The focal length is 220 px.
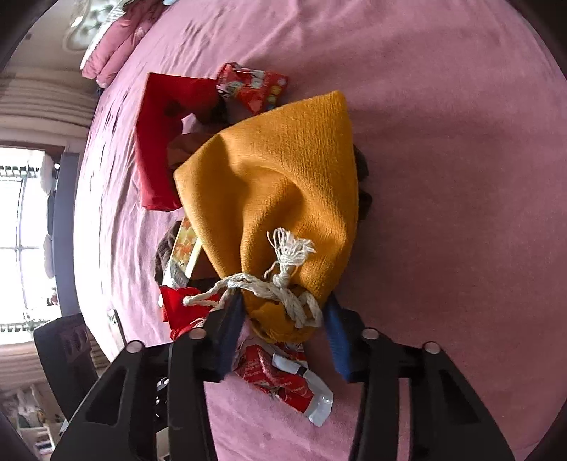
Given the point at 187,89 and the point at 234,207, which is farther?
the point at 187,89

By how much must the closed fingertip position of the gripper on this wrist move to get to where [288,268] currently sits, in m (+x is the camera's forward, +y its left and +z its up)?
(-0.024, -0.002, 0.022)

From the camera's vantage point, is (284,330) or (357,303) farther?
(357,303)

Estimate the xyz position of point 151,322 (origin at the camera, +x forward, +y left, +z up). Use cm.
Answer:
(27.7, 20.5, -13.1)

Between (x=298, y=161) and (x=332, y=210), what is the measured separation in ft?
0.090

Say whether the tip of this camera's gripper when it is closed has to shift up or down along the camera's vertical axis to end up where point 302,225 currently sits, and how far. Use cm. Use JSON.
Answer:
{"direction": "up", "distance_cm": 4.3}

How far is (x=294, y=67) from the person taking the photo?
0.154 meters

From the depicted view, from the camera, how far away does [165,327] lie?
0.253 metres

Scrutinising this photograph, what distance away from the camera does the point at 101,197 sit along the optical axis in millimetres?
457

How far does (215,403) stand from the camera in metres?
0.208

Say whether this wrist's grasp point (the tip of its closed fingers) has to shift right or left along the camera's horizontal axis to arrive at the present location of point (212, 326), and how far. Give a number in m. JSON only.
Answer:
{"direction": "left", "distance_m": 0.031}

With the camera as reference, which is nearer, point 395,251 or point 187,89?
point 395,251

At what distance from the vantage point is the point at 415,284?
115mm

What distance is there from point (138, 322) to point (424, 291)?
0.415 m

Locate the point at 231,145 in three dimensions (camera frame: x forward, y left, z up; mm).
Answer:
(118, 30, 55)

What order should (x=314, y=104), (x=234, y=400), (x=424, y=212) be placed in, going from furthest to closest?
(x=234, y=400), (x=424, y=212), (x=314, y=104)

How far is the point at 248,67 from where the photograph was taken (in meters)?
0.181

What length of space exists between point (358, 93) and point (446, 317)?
0.168m

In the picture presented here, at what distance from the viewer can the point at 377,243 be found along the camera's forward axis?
0.128 meters

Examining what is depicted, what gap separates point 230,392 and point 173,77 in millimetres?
324

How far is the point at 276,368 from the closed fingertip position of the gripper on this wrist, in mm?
54

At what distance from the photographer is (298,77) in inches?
6.03

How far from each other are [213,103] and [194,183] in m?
0.107

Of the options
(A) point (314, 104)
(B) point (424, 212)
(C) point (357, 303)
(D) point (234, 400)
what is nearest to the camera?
(A) point (314, 104)

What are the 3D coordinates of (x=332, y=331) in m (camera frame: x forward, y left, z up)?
(0.090, -0.022, -0.042)

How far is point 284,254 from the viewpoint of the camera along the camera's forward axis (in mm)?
106
